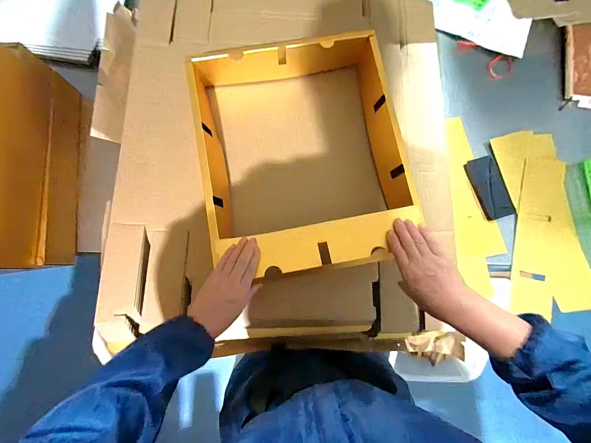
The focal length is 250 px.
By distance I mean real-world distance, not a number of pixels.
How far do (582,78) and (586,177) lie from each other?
0.27 m

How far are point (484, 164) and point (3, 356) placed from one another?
2.30 metres

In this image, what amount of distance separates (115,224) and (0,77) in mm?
323

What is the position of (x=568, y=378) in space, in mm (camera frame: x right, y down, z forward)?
(286, 165, 265)

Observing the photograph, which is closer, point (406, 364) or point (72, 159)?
point (72, 159)

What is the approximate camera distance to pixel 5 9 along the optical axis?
0.69 meters

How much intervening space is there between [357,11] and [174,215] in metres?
0.65

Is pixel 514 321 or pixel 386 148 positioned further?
pixel 386 148

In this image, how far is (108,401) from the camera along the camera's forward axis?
0.27 metres

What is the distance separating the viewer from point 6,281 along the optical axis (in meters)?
1.20

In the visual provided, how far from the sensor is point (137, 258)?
1.630 feet

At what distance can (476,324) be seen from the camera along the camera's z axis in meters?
0.33

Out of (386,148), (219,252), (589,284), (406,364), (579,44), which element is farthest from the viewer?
(406,364)

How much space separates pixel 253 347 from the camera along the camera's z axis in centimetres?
53.9

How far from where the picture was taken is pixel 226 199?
49.2 cm

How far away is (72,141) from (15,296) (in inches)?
49.15

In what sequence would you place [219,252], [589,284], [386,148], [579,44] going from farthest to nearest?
[579,44]
[589,284]
[386,148]
[219,252]

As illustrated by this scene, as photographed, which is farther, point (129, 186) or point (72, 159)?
point (72, 159)

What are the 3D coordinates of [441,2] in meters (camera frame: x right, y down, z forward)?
(0.426, -0.638, 0.735)

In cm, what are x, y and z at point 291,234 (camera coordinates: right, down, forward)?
(-0.7, 2.5, 46.8)

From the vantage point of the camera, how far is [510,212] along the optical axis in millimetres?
622

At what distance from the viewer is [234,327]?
0.51m

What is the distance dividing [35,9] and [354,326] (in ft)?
4.07
